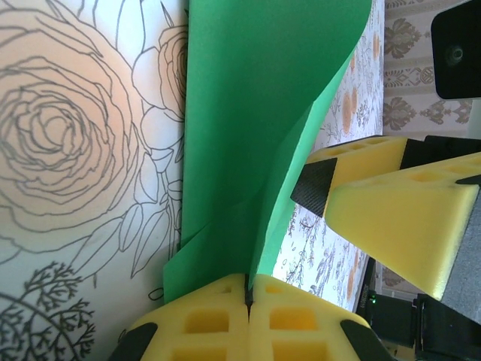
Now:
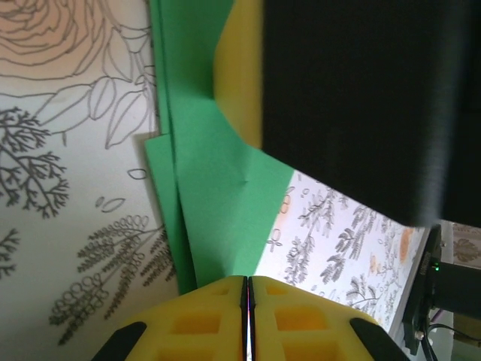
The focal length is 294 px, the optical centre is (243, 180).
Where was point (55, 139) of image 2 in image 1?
[87, 283]
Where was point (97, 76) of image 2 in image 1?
[128, 205]
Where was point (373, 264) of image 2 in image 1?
hidden
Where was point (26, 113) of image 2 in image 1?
[62, 264]
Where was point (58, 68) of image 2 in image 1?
[95, 208]
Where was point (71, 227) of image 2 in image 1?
out of view
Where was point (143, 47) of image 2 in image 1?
[169, 164]
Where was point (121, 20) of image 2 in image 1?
[152, 144]
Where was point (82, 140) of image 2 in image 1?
[110, 276]
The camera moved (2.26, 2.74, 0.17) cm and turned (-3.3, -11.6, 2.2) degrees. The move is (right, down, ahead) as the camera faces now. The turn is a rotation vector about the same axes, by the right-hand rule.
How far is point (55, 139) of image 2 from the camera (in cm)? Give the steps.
In image 1: (87, 283)
Lens distortion: small
With the camera's turn undone = (87, 283) rotated by (3.3, 11.6, -2.2) degrees = (162, 261)
Disparity in y = 261 - 139 = 122 px
Pixels from centre = 261 - 180 = 81 px
Depth = (focal length * move down - pixels from centre * move ahead) / disparity = (294 * 2.74 - 81 * 0.17) / 122 = (805.56 - 13.77) / 122 = 791.79 / 122 = 6.5 cm
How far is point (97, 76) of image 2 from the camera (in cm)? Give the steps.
In image 1: (128, 205)
Lens distortion: small
With the camera's turn undone = (128, 205) rotated by (3.3, 11.6, -2.2) degrees = (193, 190)
Disparity in y = 190 - 76 = 114 px
Pixels from centre = 190 - 180 = 10 px
Depth = (focal length * move down - pixels from centre * move ahead) / disparity = (294 * 2.74 - 10 * 0.17) / 114 = (805.56 - 1.7) / 114 = 803.86 / 114 = 7.1 cm
